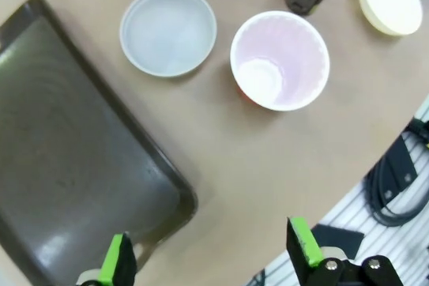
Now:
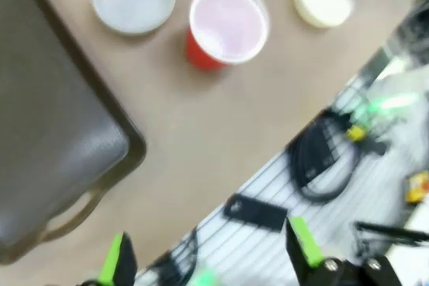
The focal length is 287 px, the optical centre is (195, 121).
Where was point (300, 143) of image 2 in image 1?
[376, 164]
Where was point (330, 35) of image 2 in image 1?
[403, 42]
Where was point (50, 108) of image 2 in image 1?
[93, 161]
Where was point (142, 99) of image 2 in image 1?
[192, 145]
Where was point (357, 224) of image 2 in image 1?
out of view
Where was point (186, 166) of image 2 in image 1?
[244, 215]
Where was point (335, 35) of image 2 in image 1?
[408, 41]
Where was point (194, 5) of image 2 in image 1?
[236, 41]
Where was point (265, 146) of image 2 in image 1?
[335, 185]
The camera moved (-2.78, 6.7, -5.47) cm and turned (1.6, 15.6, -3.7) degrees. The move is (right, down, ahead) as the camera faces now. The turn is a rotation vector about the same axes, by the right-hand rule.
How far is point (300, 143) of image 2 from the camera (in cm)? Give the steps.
Match in image 1: (376, 164)
Lens distortion: too large to triangulate
Estimated depth ≈ 60.6 cm
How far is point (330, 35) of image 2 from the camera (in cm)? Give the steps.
Match in image 1: (403, 42)
Lens distortion: too large to triangulate
Estimated depth ≈ 50.1 cm
